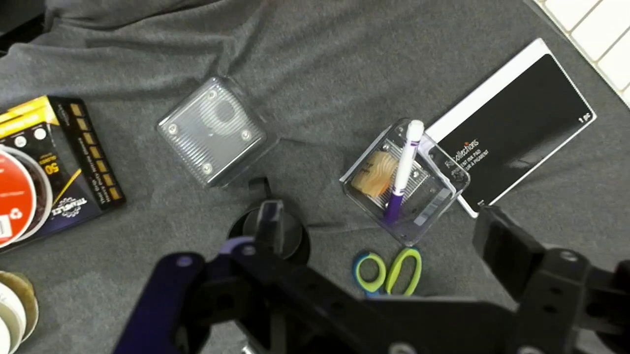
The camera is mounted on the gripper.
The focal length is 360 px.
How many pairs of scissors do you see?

You can see one pair of scissors.

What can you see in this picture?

Parts of a dark gripper reach over a cloth scattered with clear plastic containers, a white and purple marker, scissors with green and blue handles, a black and white package and a colorful printed box.

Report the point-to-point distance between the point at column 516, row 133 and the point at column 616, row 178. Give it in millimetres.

160 mm

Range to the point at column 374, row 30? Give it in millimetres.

436 mm

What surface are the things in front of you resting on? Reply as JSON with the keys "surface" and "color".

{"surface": "cloth", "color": "grey"}

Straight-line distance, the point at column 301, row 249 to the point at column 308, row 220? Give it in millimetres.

48 mm

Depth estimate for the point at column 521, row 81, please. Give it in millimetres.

442 mm

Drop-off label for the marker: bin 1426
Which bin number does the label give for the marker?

Bin 1426

